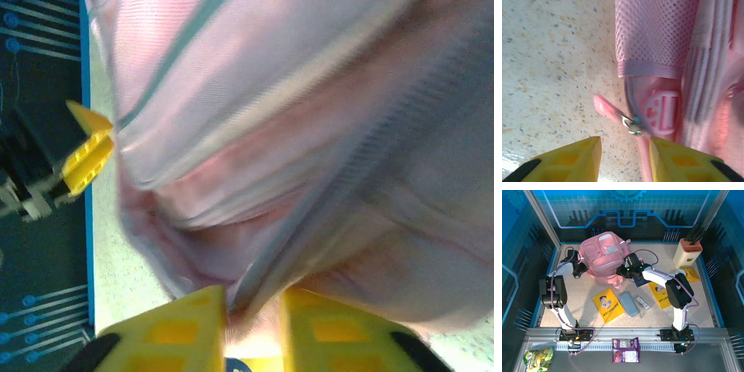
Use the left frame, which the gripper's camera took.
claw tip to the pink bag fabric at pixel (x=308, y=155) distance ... 0.064 metres
